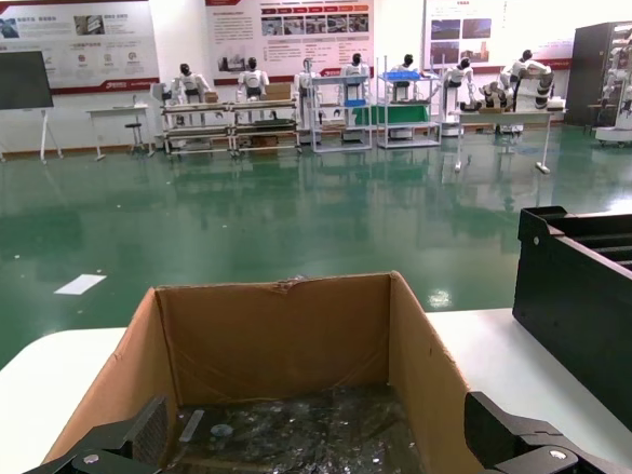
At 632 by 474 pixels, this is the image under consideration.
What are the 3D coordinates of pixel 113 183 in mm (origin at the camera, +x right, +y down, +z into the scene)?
(-2592, -693, 5321)

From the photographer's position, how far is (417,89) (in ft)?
22.304

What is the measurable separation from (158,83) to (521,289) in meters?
7.151

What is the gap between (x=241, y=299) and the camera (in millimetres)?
418

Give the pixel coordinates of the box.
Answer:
(314, 452)

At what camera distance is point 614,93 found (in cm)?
566.9

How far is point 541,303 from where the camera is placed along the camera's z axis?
0.554m

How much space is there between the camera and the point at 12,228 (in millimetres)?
3883

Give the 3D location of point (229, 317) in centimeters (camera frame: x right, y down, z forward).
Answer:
(-8.7, 8.1, 42.5)

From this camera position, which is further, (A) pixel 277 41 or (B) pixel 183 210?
(A) pixel 277 41

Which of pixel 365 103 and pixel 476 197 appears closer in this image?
pixel 476 197

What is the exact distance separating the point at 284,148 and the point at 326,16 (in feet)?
7.632

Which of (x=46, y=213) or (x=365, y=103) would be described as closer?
(x=46, y=213)

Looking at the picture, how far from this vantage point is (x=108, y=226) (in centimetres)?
384.3

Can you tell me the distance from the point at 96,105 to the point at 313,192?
4399 millimetres

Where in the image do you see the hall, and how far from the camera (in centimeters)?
(284,99), 642.2 centimeters

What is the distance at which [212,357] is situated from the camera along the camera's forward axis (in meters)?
0.440

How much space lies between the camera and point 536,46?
7.249 metres

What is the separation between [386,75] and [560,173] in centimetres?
281.9
